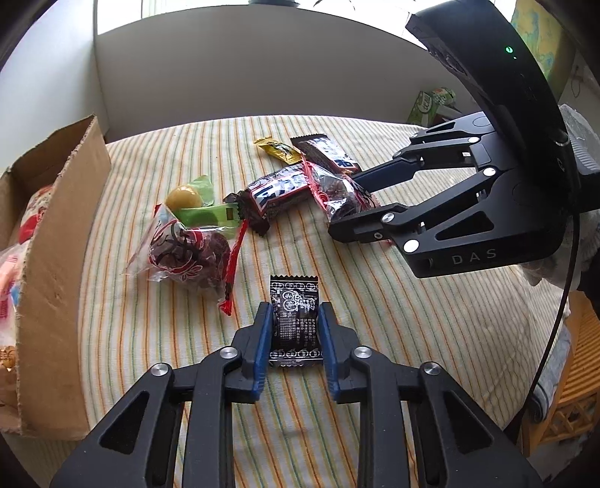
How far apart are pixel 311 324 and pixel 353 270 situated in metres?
0.05

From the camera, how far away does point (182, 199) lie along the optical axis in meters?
0.14

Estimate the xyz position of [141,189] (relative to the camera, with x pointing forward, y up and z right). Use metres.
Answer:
(0.163, 0.052, -0.134)

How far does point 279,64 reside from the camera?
50.5 cm

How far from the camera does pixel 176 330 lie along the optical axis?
110mm

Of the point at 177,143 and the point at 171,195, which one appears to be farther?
the point at 177,143

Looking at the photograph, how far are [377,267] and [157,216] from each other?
0.15 metres

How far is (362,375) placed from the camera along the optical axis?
0.228 ft

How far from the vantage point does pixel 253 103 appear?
1.938 ft

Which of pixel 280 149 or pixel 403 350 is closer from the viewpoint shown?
pixel 403 350

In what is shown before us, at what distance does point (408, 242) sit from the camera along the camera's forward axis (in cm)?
9.1

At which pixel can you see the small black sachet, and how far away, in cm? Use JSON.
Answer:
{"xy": [296, 322], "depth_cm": 11.5}

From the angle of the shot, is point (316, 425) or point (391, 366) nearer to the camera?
point (391, 366)

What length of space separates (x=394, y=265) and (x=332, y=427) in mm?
116

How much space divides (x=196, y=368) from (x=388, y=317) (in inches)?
4.48

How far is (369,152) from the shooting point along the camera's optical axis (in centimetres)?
24.2

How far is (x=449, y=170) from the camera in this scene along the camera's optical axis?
0.26m

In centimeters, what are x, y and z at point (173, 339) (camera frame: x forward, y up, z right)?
(10.6, -4.9, -6.7)
